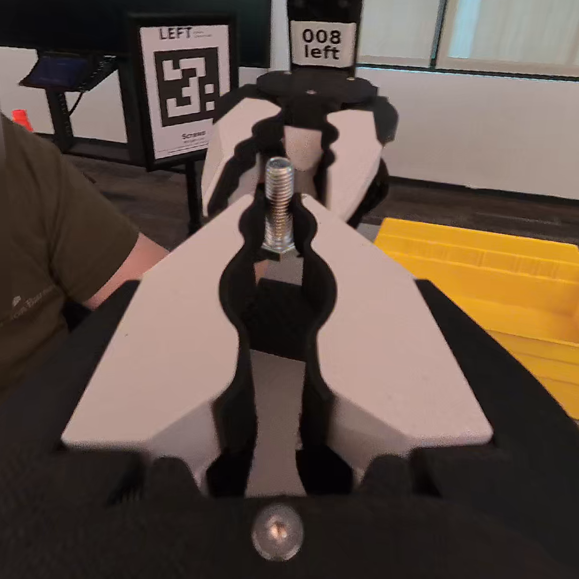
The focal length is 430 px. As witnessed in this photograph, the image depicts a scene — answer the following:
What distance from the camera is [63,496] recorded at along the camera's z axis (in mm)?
61

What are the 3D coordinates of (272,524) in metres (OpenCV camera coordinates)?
(-0.002, 0.028, 0.057)

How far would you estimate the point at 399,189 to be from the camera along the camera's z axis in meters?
2.86

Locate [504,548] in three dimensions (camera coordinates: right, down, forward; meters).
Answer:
(0.024, 0.028, 0.054)

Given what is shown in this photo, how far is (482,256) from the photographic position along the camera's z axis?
596 millimetres

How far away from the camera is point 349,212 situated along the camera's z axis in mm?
168

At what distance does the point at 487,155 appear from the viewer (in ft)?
8.84

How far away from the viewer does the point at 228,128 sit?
0.20 m

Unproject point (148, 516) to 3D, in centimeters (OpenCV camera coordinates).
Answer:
(-1.7, 2.6, 5.6)

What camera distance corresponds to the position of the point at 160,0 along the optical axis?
1.35m

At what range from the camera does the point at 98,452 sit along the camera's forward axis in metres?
0.07

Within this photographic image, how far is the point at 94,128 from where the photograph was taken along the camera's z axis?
309.9 centimetres
